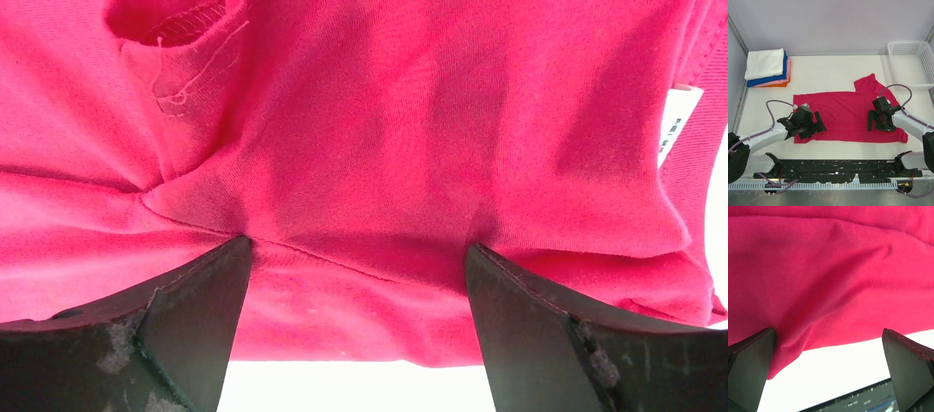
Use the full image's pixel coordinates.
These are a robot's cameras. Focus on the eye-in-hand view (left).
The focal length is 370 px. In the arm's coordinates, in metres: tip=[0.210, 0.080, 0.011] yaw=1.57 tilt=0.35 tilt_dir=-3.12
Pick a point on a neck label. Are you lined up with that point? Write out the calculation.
Neck label: pixel (673, 128)
Spot straight below the gripper: (358, 249)
Error right in the picture: about 0.100 m
Error up in the picture: about 0.054 m
Picture right, in the arm's axes = (cos(yaw), sin(yaw)) = (cos(1.57), sin(1.57)) = (0.001, 1.000)
Picture up, in the arm's axes = (-sin(yaw), cos(yaw)) = (-1.000, 0.001)
Move = error right * picture right + error up * picture up = 0.100 * (0.001, 1.000) + 0.054 * (-1.000, 0.001) = (-0.054, 0.100) m
New position = tip + move = (0.210, 0.080) + (-0.054, 0.100) = (0.156, 0.180) m
Distance to move = sqrt((-0.054)^2 + 0.100^2) = 0.114 m
Lined up (within 0.02 m)? 0.114 >= 0.02, so no
